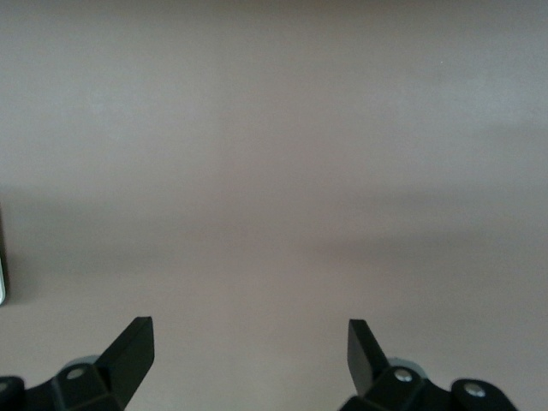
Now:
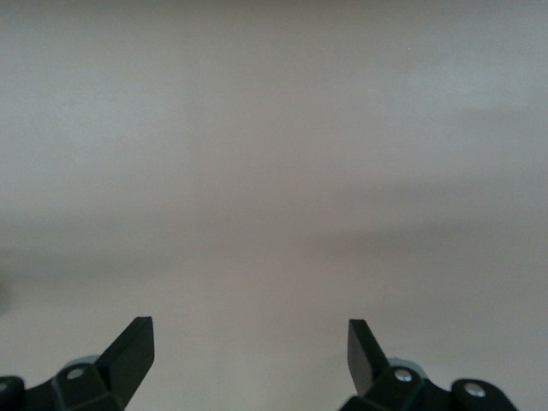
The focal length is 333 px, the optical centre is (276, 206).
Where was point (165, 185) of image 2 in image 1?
[193, 185]
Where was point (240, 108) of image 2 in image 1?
[271, 112]
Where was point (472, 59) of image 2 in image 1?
[503, 75]
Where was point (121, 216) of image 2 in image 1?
[147, 213]
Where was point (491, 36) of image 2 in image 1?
[524, 53]
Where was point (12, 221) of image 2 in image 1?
[41, 212]
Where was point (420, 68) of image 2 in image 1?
[451, 82]
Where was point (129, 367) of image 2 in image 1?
on the gripper
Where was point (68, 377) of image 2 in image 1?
on the gripper
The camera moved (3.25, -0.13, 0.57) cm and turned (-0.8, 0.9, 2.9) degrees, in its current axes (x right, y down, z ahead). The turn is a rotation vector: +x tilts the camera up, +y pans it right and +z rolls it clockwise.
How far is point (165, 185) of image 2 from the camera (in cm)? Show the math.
Same point in image 1: (193, 185)
Lens distortion: small
Corrected for the turn = (193, 185) rotated by (0.8, -0.9, -2.9) degrees = (186, 185)
Shift in x = 186 - 165 = 21 px
Pixels from centre = 186 - 276 = -90 px
Depth = (focal length * move right - pixels from centre * move ahead) / shift = (333 * 3.25 - (-90) * 0.57) / 21 = (1082.25 - (-51.3)) / 21 = 1133.55 / 21 = 54.0 cm
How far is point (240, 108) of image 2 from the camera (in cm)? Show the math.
Same point in image 1: (271, 112)
Lens distortion: small
Corrected for the turn = (271, 112) rotated by (0.8, -0.9, -2.9) degrees = (261, 107)
Shift in x = 261 - 240 = 21 px
Pixels from centre = 261 - 276 = -15 px
Depth = (focal length * move right - pixels from centre * move ahead) / shift = (333 * 3.25 - (-15) * 0.57) / 21 = (1082.25 - (-8.55)) / 21 = 1090.8 / 21 = 51.9 cm
